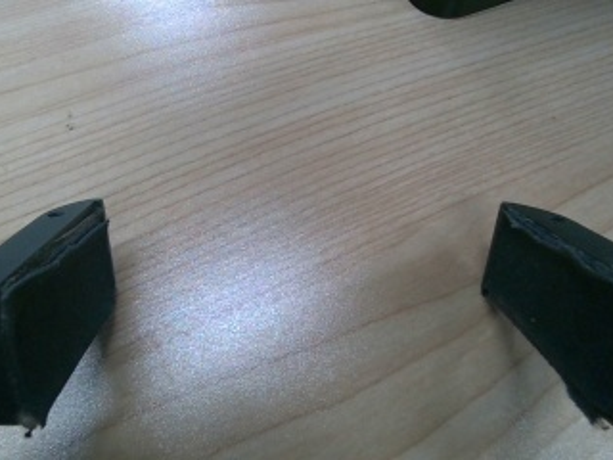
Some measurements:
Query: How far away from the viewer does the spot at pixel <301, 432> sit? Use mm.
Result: about 86 mm
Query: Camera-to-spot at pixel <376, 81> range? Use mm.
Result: about 127 mm
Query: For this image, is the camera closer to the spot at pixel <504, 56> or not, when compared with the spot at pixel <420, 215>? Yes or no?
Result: no
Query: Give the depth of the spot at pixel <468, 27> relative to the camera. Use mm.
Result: about 141 mm
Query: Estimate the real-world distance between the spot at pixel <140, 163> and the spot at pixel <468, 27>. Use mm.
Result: about 114 mm
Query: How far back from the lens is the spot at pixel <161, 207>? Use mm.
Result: about 102 mm
